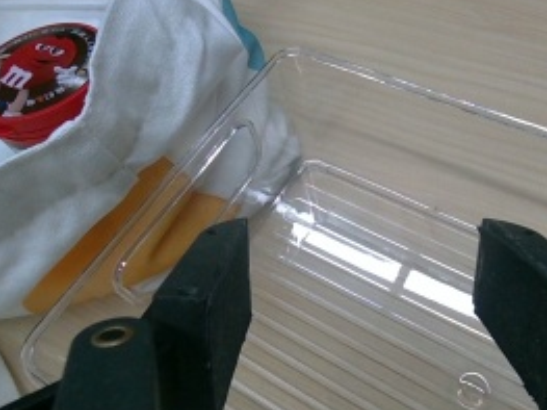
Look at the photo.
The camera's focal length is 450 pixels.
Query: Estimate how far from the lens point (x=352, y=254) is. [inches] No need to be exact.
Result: Somewhere near 9in.
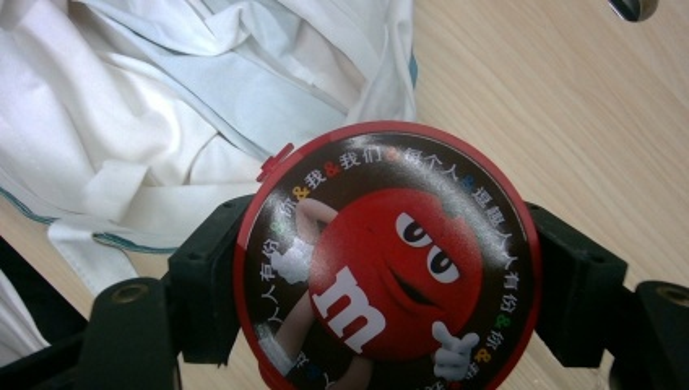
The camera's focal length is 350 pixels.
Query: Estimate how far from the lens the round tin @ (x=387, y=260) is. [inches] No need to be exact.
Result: Somewhere near 3in.
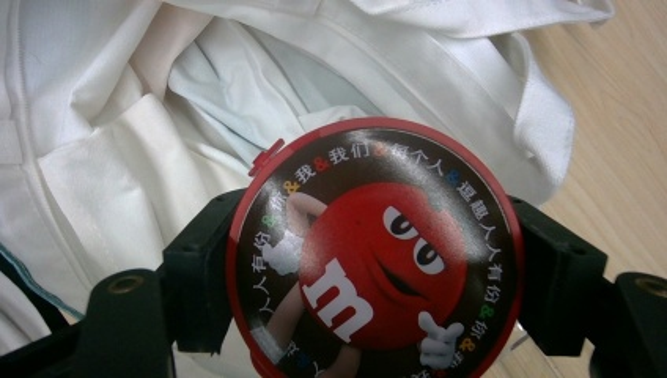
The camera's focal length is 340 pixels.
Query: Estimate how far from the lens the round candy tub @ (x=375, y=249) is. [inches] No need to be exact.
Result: Somewhere near 3in.
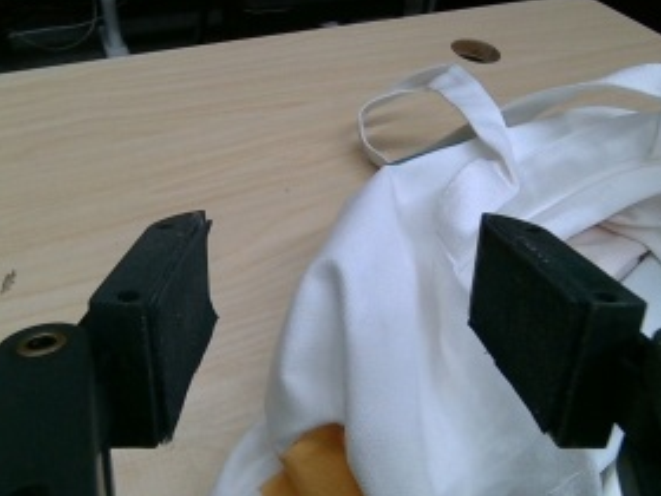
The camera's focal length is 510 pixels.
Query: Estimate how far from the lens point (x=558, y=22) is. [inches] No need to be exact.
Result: Somewhere near 24in.
